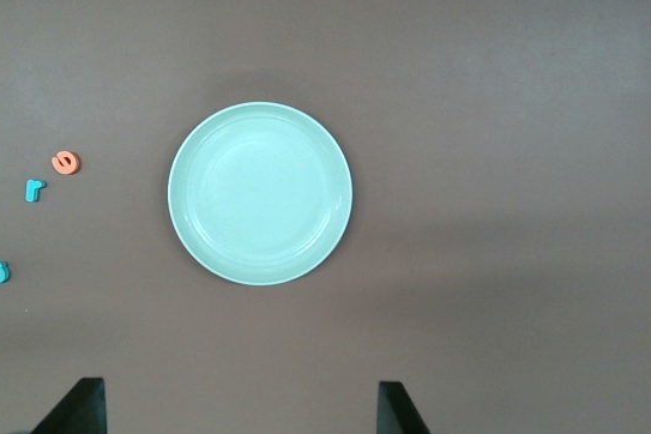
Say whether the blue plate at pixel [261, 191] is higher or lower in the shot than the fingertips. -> higher
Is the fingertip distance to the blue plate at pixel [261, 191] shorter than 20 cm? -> no
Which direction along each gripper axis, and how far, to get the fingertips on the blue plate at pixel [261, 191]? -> left 0.2 cm, up 5.3 cm, forward 36.6 cm
